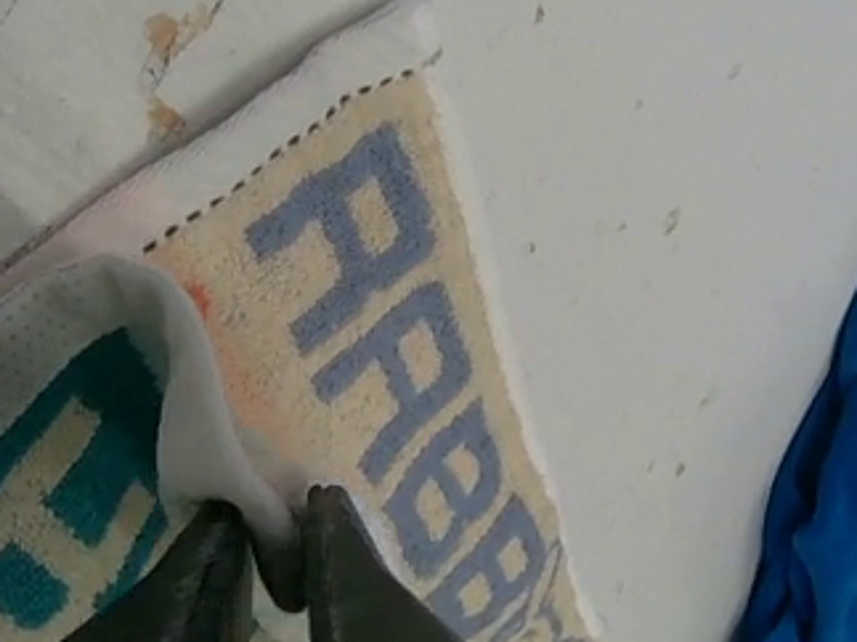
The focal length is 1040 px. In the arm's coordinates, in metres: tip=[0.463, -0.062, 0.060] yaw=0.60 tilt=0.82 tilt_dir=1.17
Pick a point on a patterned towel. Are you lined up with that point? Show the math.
Patterned towel: pixel (256, 327)
Spot straight below the gripper: (135, 401)
Offset right in the picture ~ 0.029 m
Offset up in the picture ~ 0.003 m
Picture right, in the arm's axes = (cos(yaw), sin(yaw)) = (cos(0.60), sin(0.60)) = (0.825, 0.565)
Picture up, in the arm's axes = (-sin(yaw), cos(yaw)) = (-0.565, 0.825)
Move = offset right * picture right + offset up * picture up = 0.029 * (0.825, 0.565) + 0.003 * (-0.565, 0.825) = (0.022, 0.019) m
Goal = tip + move = (0.463, -0.062) + (0.022, 0.019) = (0.485, -0.043) m
Distance to move = sqrt(0.022**2 + 0.019**2) = 0.029 m
Lined up (within 0.02 m)? 0.029 >= 0.02, so no
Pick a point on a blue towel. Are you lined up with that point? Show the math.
Blue towel: pixel (845, 534)
Spot straight below the gripper: (135, 401)
Offset right in the picture ~ 0.316 m
Offset up in the picture ~ -0.172 m
Picture right, in the arm's axes = (cos(yaw), sin(yaw)) = (cos(0.60), sin(0.60)) = (0.825, 0.565)
Picture up, in the arm's axes = (-sin(yaw), cos(yaw)) = (-0.565, 0.825)
Move = offset right * picture right + offset up * picture up = 0.316 * (0.825, 0.565) + (-0.172) * (-0.565, 0.825) = (0.358, 0.037) m
Goal = tip + move = (0.463, -0.062) + (0.358, 0.037) = (0.821, -0.025) m
Distance to move = sqrt(0.358**2 + 0.037**2) = 0.360 m
Lined up (within 0.02 m)? 0.360 >= 0.02, so no
